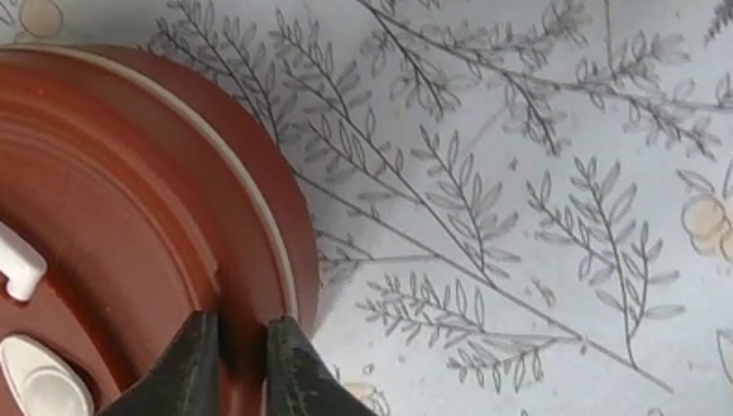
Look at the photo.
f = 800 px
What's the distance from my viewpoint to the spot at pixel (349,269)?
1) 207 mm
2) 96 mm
1
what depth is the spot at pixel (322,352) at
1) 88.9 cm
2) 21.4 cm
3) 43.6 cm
2
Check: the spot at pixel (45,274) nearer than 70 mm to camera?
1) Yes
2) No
2
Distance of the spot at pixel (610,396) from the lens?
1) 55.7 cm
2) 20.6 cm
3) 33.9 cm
2
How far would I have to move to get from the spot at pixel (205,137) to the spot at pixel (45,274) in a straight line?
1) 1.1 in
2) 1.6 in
2
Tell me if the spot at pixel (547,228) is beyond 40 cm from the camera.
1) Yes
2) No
2
